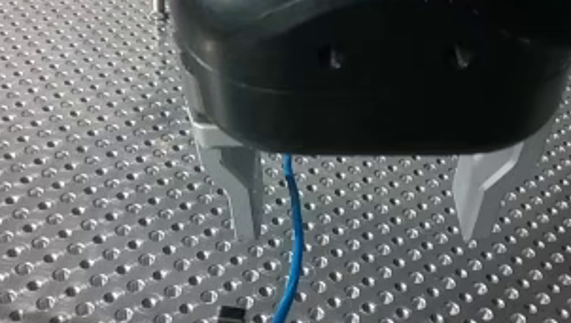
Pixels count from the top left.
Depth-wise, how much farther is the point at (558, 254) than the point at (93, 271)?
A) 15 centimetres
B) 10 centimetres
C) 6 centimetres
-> C
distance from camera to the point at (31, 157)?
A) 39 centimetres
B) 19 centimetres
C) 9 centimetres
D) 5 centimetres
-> A
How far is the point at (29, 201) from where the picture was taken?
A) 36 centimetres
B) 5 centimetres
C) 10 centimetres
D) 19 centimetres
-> A
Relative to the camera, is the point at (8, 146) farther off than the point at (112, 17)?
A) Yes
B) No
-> B
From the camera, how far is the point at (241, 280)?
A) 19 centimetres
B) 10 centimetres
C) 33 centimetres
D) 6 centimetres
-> C
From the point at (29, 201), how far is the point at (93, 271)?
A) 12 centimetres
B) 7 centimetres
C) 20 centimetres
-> B
